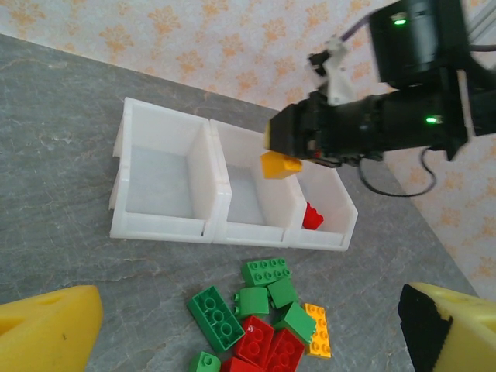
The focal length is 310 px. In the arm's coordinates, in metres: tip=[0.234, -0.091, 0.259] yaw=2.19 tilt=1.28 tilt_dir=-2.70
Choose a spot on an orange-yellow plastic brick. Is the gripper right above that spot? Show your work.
Orange-yellow plastic brick: at (319, 349)
Going straight down, the gripper lands: below the image
Gap right in the image ≈ 0.233 m
Gap up in the image ≈ 0.080 m
Image right, in the arm's axes = (cos(yaw), sin(yaw)) = (cos(2.19), sin(2.19)) = (-0.580, 0.814)
Image up, in the arm's axes = (-sin(yaw), cos(yaw)) = (-0.814, -0.580)
Move = gap right · image right + gap up · image up = 0.233 · (-0.580, 0.814) + 0.080 · (-0.814, -0.580) = (-0.200, 0.143) m
Target = tip + move = (0.234, -0.091) + (-0.200, 0.143) = (0.034, 0.052) m
Distance to move = √((-0.200)² + 0.143²) = 0.246 m
Lined up (within 0.02 m)? 0.246 ≥ 0.02, so no
